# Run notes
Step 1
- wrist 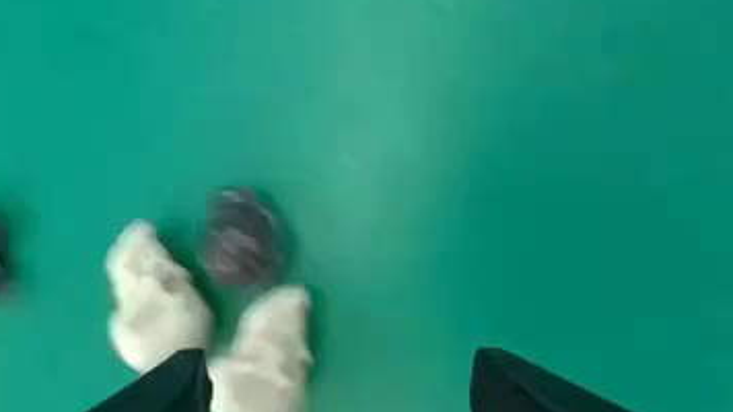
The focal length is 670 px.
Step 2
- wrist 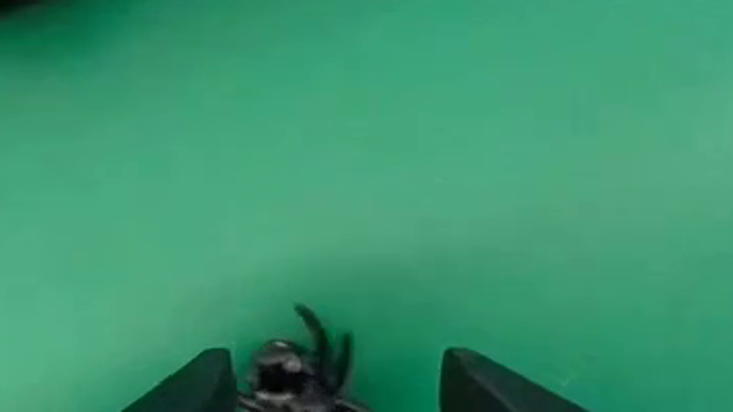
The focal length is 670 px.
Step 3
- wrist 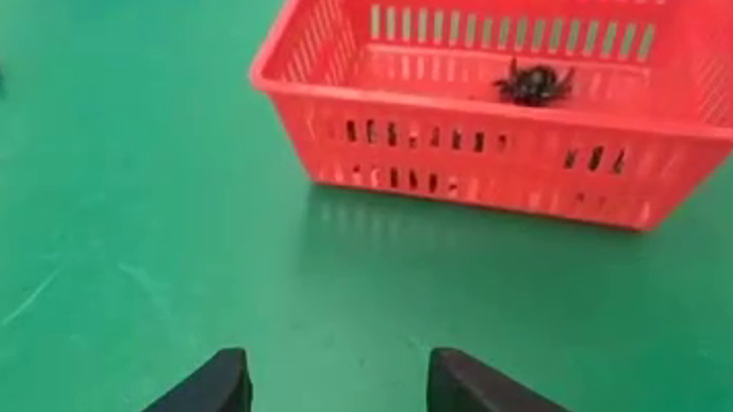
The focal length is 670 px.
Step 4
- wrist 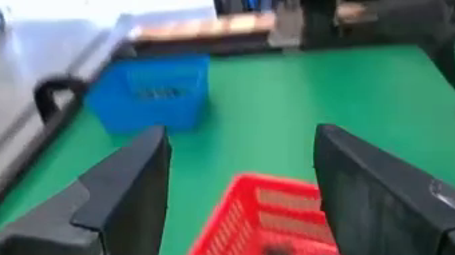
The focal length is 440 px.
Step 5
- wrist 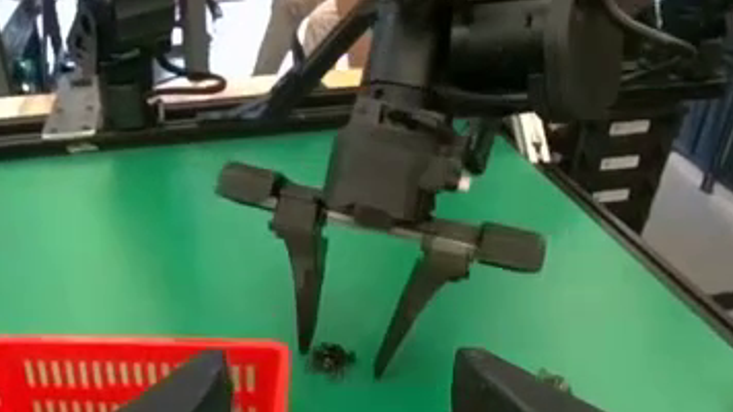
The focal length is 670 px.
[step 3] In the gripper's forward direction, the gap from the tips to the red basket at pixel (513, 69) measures 19.5 cm.
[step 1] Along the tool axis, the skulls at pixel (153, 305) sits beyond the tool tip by 2.6 cm.
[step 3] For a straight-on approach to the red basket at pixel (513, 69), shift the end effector 8.9 cm right and 3.7 cm up.
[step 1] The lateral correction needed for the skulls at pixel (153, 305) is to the left.
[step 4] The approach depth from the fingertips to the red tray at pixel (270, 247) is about 20.1 cm.
